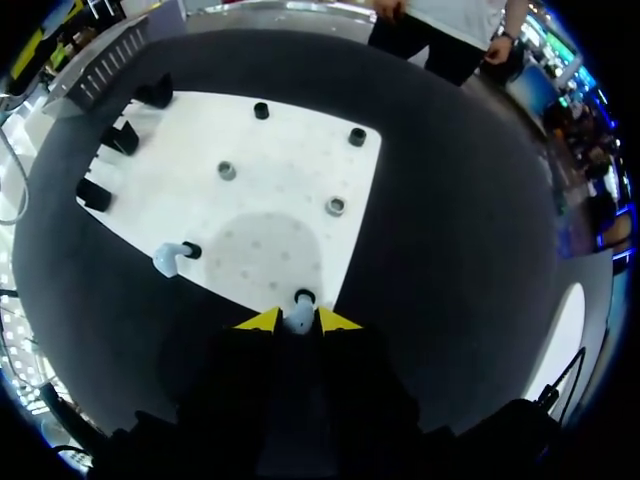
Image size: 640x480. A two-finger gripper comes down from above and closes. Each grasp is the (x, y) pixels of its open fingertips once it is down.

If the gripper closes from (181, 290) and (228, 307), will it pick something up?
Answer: No

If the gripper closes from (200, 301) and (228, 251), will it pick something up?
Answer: No

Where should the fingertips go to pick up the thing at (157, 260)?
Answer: [[170, 228], [199, 296]]

